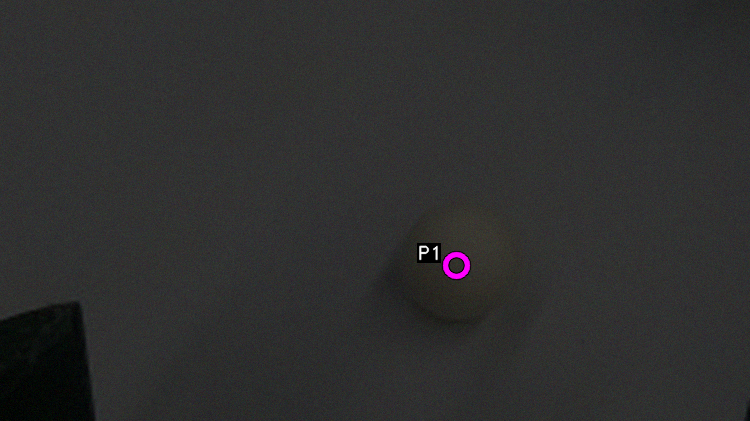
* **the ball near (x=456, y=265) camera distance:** 0.216 m
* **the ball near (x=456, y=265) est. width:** 0.041 m
